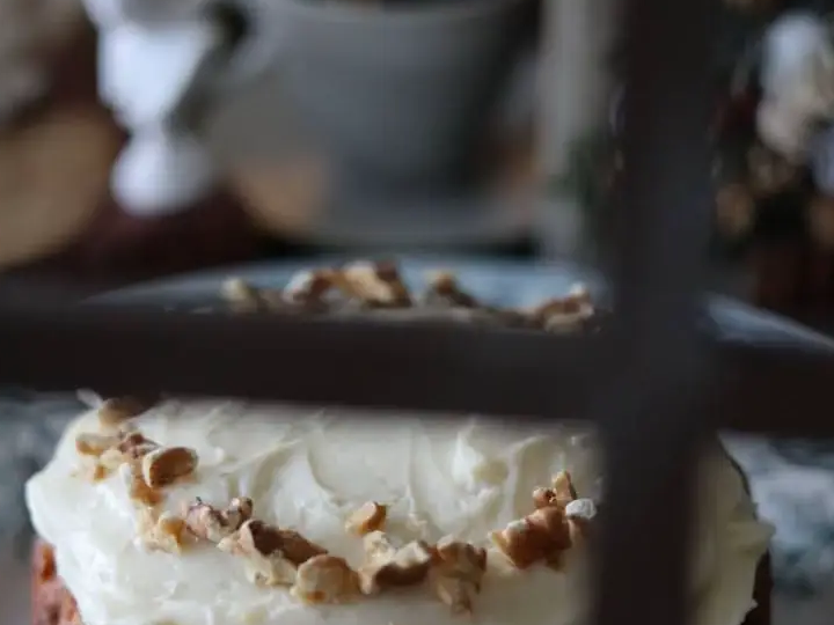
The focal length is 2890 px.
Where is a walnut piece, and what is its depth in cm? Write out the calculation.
Pixel: (270, 550)
Endpoints: (220, 541), (319, 556)
Apparent size = sqrt((319 - 220)^2 + (556 - 541)^2) = 100 px
Real size: about 2.0 cm
Depth = focal length * real size / apparent size = 2890 * 2.0 / 100 = 57.8 cm
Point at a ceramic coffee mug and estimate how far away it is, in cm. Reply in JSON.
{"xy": [393, 20], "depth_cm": 88.6}
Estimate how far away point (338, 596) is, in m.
0.570
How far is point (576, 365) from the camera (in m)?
0.408
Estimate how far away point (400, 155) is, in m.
0.929
